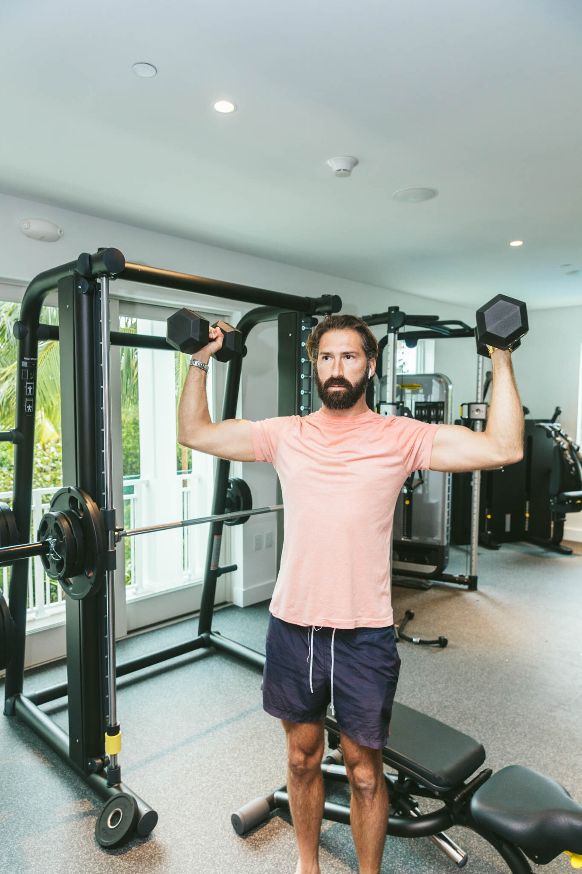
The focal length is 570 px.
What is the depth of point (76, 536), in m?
1.78
